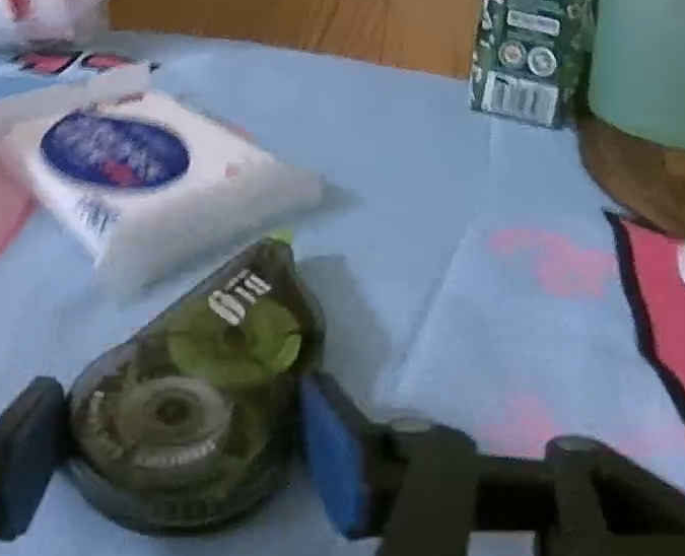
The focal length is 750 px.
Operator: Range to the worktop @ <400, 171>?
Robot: 0.264 metres from the camera.
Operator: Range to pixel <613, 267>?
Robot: 0.227 metres from the camera.
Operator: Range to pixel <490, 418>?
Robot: 0.173 metres from the camera.
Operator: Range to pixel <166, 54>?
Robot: 0.332 metres from the camera.
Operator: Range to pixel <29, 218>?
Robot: 0.216 metres from the camera.
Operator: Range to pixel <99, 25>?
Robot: 0.323 metres from the camera.
